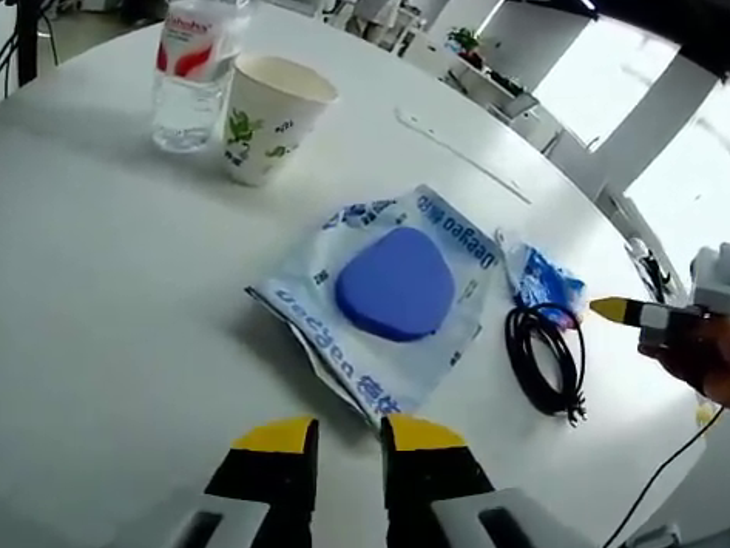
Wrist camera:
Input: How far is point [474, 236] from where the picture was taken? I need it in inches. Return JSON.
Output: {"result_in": 11.0}
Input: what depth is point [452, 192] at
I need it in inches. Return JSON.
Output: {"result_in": 14.9}
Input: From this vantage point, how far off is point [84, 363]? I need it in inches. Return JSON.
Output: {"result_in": 4.1}
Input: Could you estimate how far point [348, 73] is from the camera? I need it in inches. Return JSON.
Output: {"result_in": 19.4}
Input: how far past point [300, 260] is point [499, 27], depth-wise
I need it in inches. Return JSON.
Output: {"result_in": 163.8}
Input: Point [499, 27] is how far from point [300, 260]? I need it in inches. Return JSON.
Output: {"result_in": 263.5}
